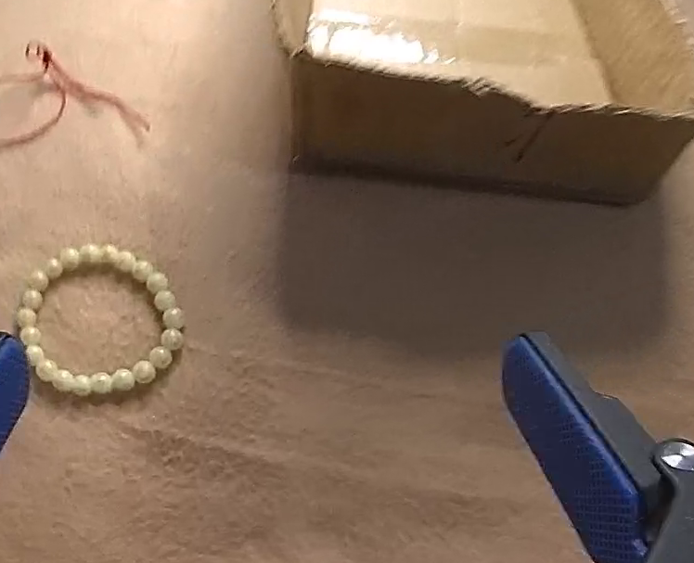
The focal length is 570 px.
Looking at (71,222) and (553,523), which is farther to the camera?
(71,222)

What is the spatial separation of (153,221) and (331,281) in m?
0.072

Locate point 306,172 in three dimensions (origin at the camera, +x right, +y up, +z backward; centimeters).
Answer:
(-1.6, 4.3, -22.4)

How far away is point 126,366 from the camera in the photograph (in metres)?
0.187

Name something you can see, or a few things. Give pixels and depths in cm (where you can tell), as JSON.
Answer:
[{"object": "cream bead bracelet", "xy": [99, 322]}, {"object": "tan blanket", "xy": [278, 482], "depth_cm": 17.8}]

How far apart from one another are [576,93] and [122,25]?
22.8 centimetres

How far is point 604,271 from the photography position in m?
0.221

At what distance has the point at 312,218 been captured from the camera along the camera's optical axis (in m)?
0.217

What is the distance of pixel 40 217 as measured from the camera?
203mm

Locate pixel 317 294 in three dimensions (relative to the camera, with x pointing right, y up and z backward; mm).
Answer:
(-10, -5, -205)

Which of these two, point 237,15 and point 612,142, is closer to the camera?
point 612,142

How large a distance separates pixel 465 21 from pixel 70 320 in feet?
0.757

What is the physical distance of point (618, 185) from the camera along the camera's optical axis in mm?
215

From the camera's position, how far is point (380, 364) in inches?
7.79

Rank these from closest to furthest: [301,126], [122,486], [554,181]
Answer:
[122,486], [301,126], [554,181]

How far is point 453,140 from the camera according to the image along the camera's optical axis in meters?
0.192

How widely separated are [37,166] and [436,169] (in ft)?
0.541

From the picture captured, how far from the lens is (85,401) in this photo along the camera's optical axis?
0.591 feet
